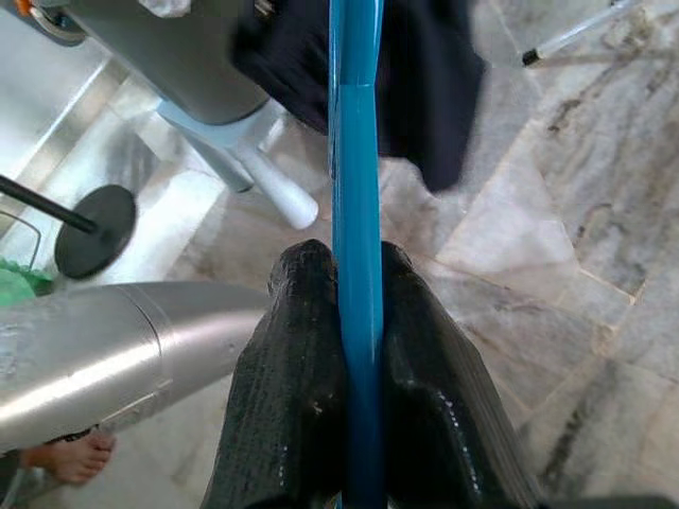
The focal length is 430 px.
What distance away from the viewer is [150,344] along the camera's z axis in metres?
0.310

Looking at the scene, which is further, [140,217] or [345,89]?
[140,217]

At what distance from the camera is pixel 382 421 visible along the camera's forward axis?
6.3 centimetres

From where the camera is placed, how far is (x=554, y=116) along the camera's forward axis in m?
0.877

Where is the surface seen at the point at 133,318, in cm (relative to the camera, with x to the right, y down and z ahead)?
(-14.9, 5.0, 31.1)

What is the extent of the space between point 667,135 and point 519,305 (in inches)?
16.39

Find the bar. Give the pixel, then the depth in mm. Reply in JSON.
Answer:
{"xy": [354, 128], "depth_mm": 78}

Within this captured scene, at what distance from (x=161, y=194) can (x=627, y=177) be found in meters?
1.149

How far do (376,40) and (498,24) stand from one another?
44.36 inches

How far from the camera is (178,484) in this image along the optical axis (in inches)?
35.64

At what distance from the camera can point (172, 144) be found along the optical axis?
4.372ft

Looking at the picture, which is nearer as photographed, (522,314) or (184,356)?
(184,356)

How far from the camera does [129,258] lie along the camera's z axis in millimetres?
1205

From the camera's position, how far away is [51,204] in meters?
1.194

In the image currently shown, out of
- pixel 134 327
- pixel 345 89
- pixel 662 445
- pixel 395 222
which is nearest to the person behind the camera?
pixel 345 89

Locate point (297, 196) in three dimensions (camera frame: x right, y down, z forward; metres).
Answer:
(-0.089, -0.114, 0.923)

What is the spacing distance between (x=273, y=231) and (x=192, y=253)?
24.2cm

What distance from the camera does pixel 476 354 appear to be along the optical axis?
0.213 feet
